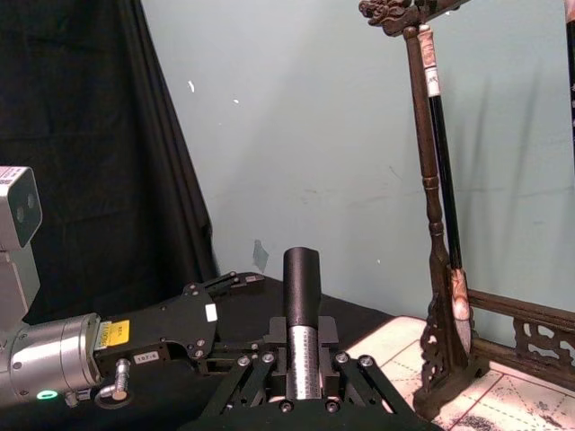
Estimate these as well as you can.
* **more distant of pixel (431, 226) / pixel (499, 282):** pixel (499, 282)
* **viewer distance to pixel (275, 185) (mm):** 638
* **pixel (265, 15) farther than pixel (526, 369) by (mm):** 276
* **measured depth of pixel (250, 145) (mm):** 665
